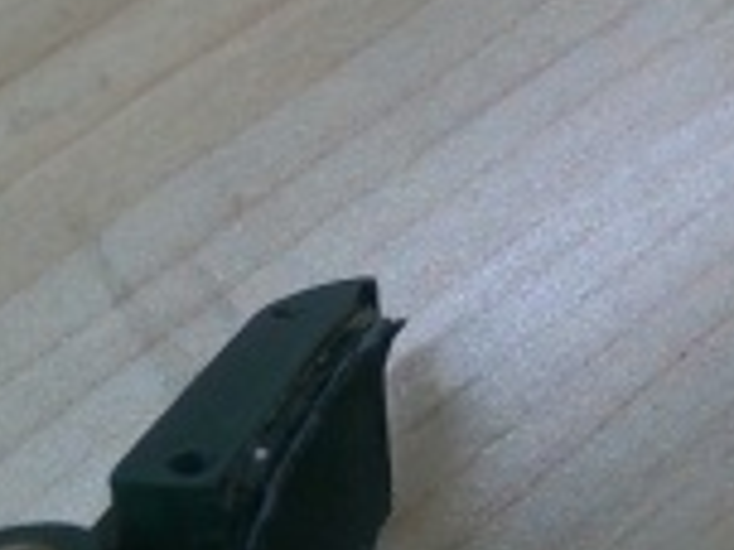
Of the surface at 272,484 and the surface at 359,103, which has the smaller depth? surface at 272,484
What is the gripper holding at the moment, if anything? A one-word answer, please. Nothing
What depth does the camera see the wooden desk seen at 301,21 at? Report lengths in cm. 13.2
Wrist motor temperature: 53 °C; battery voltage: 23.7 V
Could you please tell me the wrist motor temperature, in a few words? It is 53 °C.
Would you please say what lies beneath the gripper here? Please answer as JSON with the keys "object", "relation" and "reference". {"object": "pale wood-grain surface", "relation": "under", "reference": "dark gripper"}
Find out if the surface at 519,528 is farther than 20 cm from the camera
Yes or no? no
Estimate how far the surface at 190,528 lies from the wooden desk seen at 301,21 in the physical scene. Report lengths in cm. 7.9
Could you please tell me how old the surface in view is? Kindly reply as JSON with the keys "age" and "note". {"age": null, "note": "The age of the surface can't be told from the photo."}
